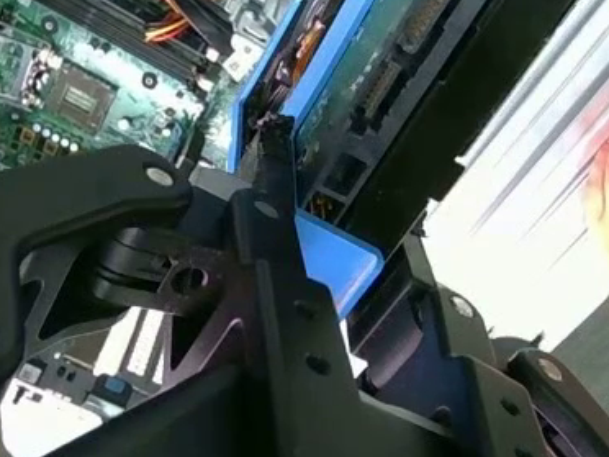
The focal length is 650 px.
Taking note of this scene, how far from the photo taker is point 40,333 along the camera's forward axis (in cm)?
10.4

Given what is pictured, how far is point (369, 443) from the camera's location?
75 mm

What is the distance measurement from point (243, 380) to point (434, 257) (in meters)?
0.475

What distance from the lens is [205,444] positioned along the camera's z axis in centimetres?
7.1

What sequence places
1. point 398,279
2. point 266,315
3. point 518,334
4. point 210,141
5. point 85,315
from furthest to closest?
1. point 518,334
2. point 210,141
3. point 398,279
4. point 85,315
5. point 266,315

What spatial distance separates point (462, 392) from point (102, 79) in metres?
0.413

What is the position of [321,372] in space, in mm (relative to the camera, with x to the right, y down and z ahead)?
(2, 19, 83)

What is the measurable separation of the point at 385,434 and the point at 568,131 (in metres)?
0.452

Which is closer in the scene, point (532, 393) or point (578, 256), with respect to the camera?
point (532, 393)

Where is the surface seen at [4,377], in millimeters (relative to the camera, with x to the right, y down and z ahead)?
(-30, 15, 63)

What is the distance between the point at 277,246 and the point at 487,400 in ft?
0.129

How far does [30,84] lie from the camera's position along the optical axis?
0.450 metres

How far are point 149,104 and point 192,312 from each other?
0.373 metres

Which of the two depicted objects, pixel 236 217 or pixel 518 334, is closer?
pixel 236 217

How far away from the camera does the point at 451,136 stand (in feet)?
0.426

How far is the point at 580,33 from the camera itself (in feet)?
1.477

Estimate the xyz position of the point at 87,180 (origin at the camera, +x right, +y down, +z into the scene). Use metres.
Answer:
(-0.033, -0.007, 0.097)

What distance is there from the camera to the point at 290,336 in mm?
85

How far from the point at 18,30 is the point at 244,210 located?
387mm

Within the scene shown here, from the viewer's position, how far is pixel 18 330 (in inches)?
2.66

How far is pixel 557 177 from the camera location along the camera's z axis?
50.4 cm

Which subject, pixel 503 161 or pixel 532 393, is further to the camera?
pixel 503 161

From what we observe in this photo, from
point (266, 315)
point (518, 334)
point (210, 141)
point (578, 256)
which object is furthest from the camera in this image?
point (518, 334)
